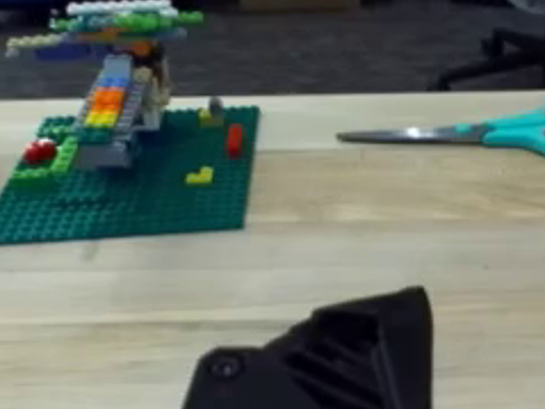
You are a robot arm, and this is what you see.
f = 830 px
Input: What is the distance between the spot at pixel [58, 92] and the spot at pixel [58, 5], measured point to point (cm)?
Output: 61.9 cm
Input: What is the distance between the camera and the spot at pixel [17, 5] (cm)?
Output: 335.4 cm
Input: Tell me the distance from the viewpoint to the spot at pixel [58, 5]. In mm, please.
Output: 3350 mm
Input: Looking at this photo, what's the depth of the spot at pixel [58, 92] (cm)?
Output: 287.4 cm
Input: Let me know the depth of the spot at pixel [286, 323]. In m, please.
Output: 0.445 m
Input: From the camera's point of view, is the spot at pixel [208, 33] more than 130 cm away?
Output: Yes
